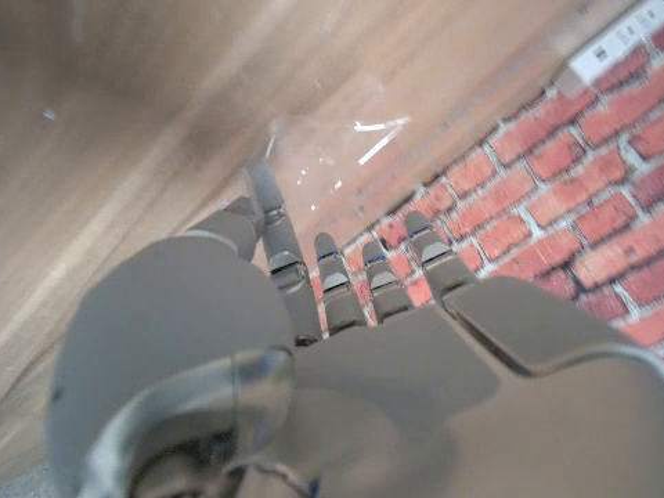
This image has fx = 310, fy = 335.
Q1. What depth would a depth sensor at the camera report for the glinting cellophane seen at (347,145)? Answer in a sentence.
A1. The z-distance from the camera to the glinting cellophane seen at (347,145) is 29.7 cm.

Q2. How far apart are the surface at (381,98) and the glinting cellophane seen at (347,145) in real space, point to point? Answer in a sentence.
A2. Taking depth into account, the surface at (381,98) and the glinting cellophane seen at (347,145) are 5.0 cm apart.

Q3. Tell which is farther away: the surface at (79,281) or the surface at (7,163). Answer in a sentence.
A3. Of the surface at (79,281) and the surface at (7,163), the one sitting further away is the surface at (79,281).

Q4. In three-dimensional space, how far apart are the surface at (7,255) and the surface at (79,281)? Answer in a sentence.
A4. Between the surface at (7,255) and the surface at (79,281), the distance is 6.1 cm.

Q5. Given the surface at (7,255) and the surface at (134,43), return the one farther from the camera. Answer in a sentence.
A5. Comparing how far the surface at (7,255) and the surface at (134,43) are from the camera, the farther is the surface at (7,255).

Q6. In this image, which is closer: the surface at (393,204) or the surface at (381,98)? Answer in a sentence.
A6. From the camera's viewpoint, the closer of the surface at (393,204) and the surface at (381,98) is the surface at (381,98).

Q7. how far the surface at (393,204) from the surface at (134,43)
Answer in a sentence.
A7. The Euclidean distance from the surface at (393,204) to the surface at (134,43) measures 62.4 cm.

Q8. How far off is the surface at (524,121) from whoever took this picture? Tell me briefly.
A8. The depth of the surface at (524,121) is 65.5 cm.

